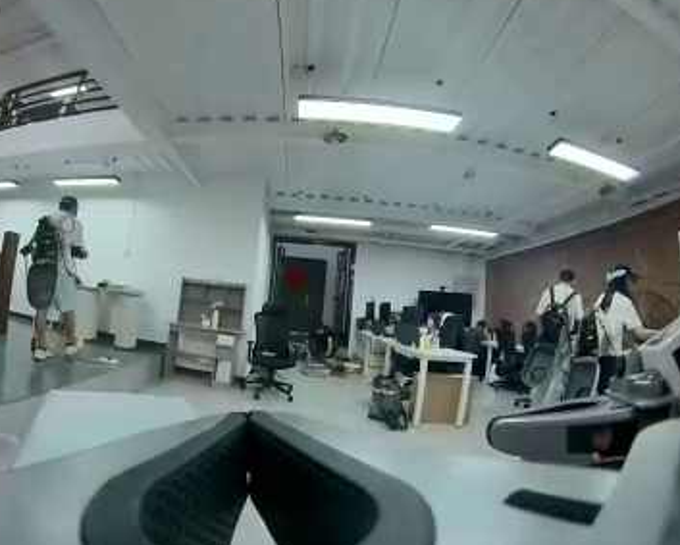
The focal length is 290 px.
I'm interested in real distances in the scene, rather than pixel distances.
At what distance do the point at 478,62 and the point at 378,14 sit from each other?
2.862ft

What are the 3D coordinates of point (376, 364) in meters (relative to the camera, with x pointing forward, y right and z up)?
(5.072, 0.672, -1.579)

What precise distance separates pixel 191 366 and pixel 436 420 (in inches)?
117.97

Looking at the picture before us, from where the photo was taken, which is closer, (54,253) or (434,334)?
(54,253)

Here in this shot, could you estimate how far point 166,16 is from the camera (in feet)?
4.341

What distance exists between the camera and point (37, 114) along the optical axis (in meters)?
2.324

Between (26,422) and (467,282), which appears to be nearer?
(26,422)

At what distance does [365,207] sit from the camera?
4.947 m

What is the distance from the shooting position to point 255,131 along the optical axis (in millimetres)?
2638

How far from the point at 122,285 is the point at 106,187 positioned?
169.0cm

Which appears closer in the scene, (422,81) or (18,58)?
(422,81)

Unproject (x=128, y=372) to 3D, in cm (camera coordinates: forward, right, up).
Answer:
(222.6, -198.6, -101.6)

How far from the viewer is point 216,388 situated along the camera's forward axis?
3.106 meters

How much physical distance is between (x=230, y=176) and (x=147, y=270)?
183.1 cm

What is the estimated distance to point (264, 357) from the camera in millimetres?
3350

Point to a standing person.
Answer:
(64,264)

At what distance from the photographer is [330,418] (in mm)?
2824

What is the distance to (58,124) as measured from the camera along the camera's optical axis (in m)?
2.220
